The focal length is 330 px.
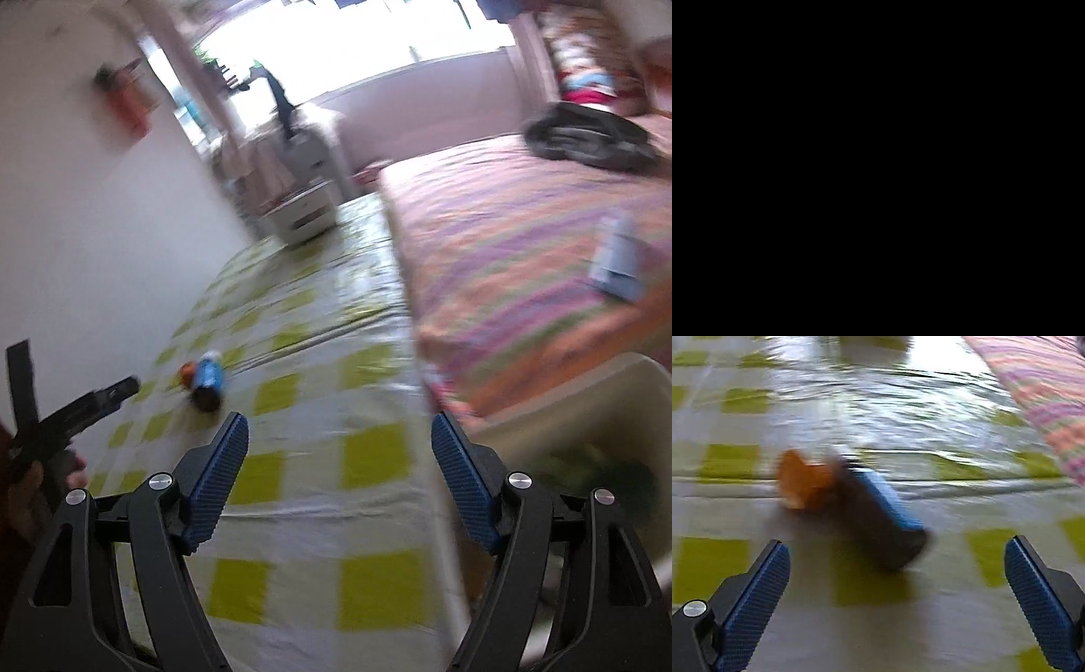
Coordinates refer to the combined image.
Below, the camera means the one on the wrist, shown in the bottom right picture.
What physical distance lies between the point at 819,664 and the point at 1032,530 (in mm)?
218

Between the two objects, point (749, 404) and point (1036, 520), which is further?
point (749, 404)

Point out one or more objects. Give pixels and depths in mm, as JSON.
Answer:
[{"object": "blue bottle", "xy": [884, 518], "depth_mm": 214}]

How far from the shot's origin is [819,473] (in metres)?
0.237

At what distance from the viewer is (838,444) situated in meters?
0.319

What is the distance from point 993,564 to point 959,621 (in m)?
0.062

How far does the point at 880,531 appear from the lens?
212 mm

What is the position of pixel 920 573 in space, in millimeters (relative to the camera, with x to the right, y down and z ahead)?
(30, 51, 236)

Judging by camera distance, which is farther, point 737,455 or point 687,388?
point 687,388

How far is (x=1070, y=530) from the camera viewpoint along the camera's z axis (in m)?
0.291

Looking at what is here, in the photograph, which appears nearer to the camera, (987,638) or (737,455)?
(987,638)

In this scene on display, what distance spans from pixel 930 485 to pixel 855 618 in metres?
0.150

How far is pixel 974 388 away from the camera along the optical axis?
0.469m

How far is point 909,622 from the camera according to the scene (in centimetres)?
20.8

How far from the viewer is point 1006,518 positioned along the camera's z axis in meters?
0.289

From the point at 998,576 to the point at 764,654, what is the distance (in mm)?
179

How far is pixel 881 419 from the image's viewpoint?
14.36 inches

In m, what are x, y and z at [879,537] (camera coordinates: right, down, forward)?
(0.000, 0.021, 0.211)
